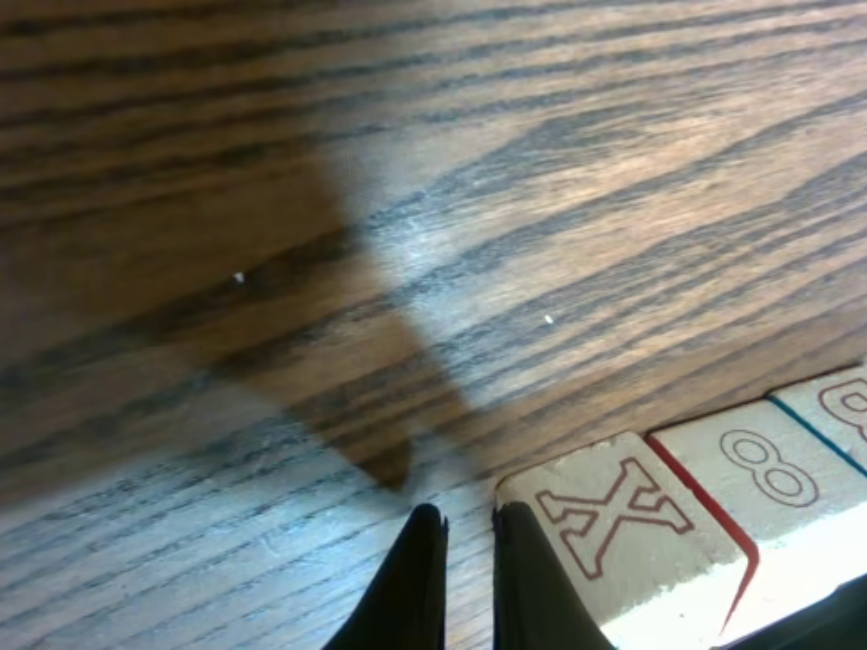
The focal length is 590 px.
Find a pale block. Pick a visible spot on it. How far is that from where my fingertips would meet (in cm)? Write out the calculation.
Where the fingertips would meet: pixel (454, 534), depth ≈ 9.5 cm
Pale block: pixel (802, 508), depth ≈ 9.9 cm
Forward = object depth - fingertip depth = 9.9 - 9.5 = 0.4 cm
Right of the fingertips ≈ 5.9 cm
Down from the fingertips ≈ -0.3 cm
Total distance = sqrt(forward^2 + right^2 + down^2) = sqrt(0.4^2 + 5.9^2 + (-0.3)^2) = 5.9 cm
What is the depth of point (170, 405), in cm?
7.2
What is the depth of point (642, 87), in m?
0.073
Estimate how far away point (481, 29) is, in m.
0.062
